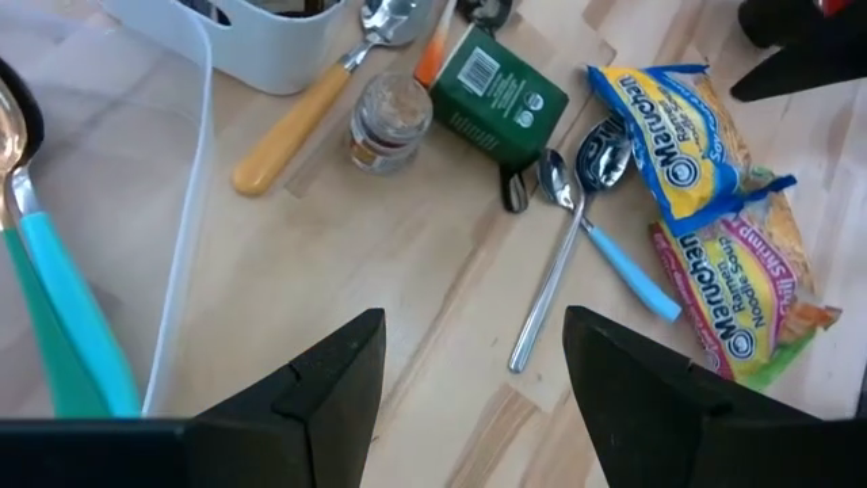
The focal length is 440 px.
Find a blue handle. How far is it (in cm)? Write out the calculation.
Location: (630, 266)
Endpoints: (581, 224), (676, 319)
Size in the image = sqrt((676 - 581)^2 + (319 - 224)^2) = 134 px
Actual size ≈ 9.6 cm
Distance from the camera = focal length * actual size / size in the image = 440 * 9.6 / 134 = 31.5 cm
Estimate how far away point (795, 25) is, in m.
0.388
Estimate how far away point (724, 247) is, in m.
0.311
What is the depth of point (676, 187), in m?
0.294
